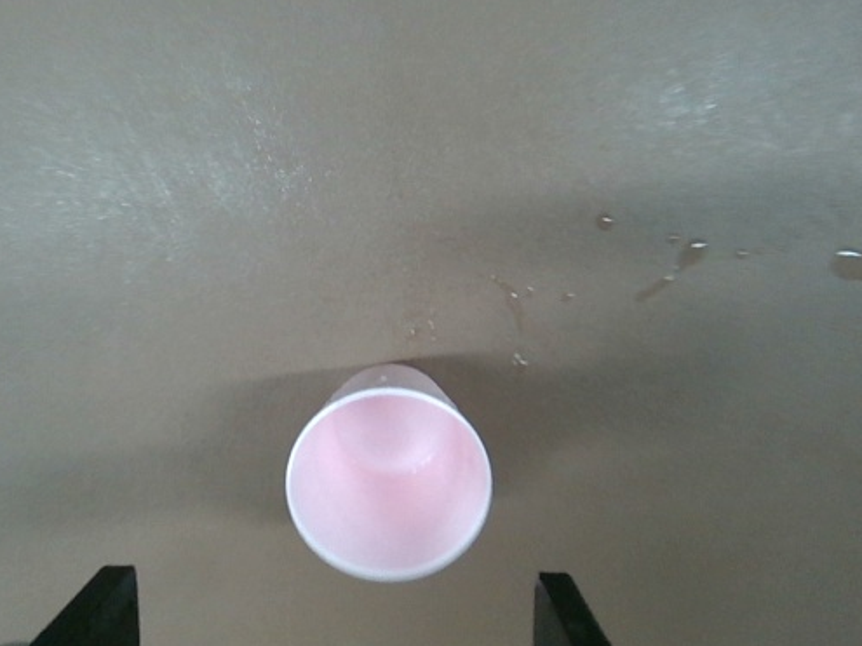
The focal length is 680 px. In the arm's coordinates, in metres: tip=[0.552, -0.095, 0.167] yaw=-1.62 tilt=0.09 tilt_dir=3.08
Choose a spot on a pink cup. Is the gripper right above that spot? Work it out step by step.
Pink cup: at (387, 477)
Where the gripper would land: (359, 416)
Offset right in the image ≈ 0.014 m
Offset up in the image ≈ -0.030 m
Image right, in the arm's axes = (cos(yaw), sin(yaw)) = (cos(-1.62), sin(-1.62)) = (-0.049, -0.999)
Image up, in the arm's axes = (-sin(yaw), cos(yaw)) = (0.999, -0.049)
Move = offset right × image right + offset up × image up = 0.014 × (-0.049, -0.999) + (-0.030) × (0.999, -0.049) = (-0.031, -0.013) m
New position = tip + move = (0.552, -0.095) + (-0.031, -0.013) = (0.521, -0.108) m
Length of the move = √((-0.031)² + (-0.013)²) = 0.034 m
Lined up (within 0.02 m)? 0.034 ≥ 0.02, so no
